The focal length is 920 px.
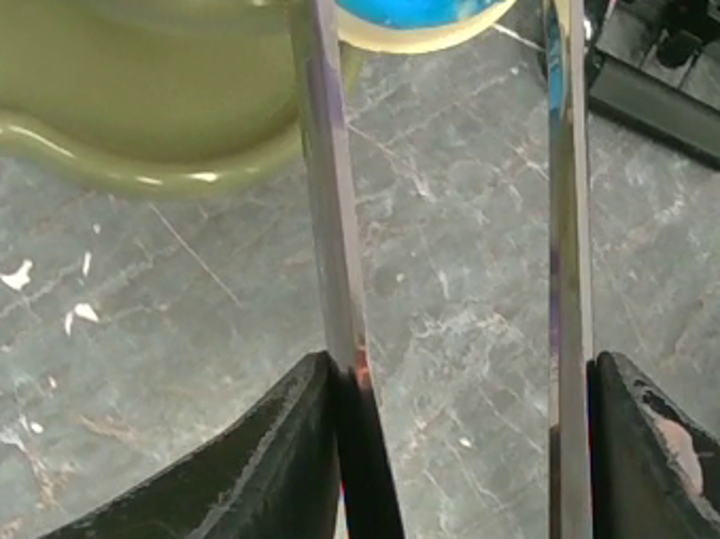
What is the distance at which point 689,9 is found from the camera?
1.346ft

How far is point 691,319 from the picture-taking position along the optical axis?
0.44 meters

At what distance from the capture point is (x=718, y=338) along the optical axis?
442mm

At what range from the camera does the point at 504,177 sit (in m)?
0.41

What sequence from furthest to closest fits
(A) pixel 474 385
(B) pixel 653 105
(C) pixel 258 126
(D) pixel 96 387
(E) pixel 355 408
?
(B) pixel 653 105
(A) pixel 474 385
(C) pixel 258 126
(D) pixel 96 387
(E) pixel 355 408

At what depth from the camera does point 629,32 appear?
0.44m

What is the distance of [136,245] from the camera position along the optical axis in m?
0.35

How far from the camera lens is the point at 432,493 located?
37.6cm

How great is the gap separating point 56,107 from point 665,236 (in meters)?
0.28

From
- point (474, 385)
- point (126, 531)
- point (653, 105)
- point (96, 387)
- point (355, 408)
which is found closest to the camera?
point (126, 531)

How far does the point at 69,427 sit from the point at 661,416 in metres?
0.26

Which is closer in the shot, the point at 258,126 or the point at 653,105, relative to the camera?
the point at 258,126

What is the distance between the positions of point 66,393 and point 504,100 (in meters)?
0.22

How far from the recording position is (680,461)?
0.09m

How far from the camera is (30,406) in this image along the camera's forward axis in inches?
12.94

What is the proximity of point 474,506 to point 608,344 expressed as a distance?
10.0 centimetres

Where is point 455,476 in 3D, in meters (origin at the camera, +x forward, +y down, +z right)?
(0.381, 0.086, 0.041)

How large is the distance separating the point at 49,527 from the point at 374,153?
0.608 feet

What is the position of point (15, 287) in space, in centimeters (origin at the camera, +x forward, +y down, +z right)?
(33.2, 0.6, -11.6)

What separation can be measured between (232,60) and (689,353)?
25.2 cm

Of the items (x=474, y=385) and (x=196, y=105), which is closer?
(x=196, y=105)

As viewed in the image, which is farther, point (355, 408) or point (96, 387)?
point (96, 387)

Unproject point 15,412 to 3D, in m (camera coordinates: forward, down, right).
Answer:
(0.327, 0.048, -0.114)
